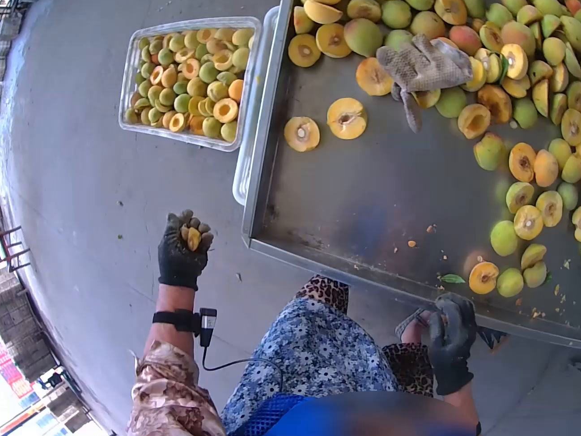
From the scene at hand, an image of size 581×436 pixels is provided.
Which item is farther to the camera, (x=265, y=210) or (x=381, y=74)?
(x=265, y=210)

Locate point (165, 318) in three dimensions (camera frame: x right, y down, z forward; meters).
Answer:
(-0.193, 0.159, 0.380)

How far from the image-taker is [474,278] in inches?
16.09

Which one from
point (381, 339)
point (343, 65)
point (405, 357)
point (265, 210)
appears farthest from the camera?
point (381, 339)

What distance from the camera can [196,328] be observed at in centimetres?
41.1

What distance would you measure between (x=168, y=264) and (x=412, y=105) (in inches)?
18.43

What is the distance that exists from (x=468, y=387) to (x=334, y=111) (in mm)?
503

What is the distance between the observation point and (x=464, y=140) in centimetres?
38.7

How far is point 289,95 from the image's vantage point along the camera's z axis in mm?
464

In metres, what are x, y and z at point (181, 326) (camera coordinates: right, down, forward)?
(-0.166, 0.170, 0.377)

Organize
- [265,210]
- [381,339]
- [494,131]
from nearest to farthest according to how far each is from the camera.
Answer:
[494,131] → [265,210] → [381,339]

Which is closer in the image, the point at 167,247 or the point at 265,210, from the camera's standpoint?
the point at 167,247

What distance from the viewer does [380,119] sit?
43.3 cm

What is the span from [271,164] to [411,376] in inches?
26.93

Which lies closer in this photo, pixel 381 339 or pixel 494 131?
pixel 494 131

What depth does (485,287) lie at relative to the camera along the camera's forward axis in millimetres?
400

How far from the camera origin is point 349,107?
402mm

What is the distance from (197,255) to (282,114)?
29.8 centimetres

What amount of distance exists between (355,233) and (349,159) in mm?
134

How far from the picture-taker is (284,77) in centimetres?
44.8

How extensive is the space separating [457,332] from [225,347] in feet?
3.895

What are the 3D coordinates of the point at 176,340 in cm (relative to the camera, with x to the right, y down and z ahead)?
(-16.7, 18.5, 35.7)

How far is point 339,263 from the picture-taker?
0.494 m
